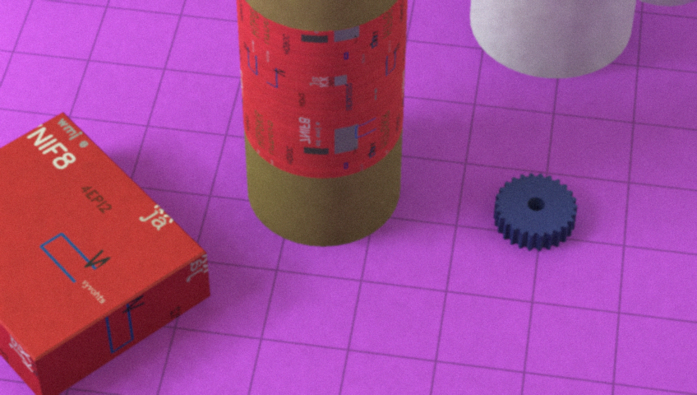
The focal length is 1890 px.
The gear at <535, 211> and point <541, 171>: distance?
That's roughly 3.0 centimetres.
How much distance separates the camera from the gear at <535, 211>?
Close to 72.0 centimetres.
What's the straight distance from point <299, 114> over to point <451, 39>?
Estimated: 14.6 centimetres.
Distance of point <16, 210> from the lens?
Somewhere near 69.6 centimetres.
How long would a straight line from point <297, 275> to point <215, 127> be?
Approximately 8.2 centimetres.
Estimate the distance from the camera to point <299, 114>.
Close to 66.5 centimetres.
Report the depth value at point <541, 171>.
About 74.5 centimetres from the camera.
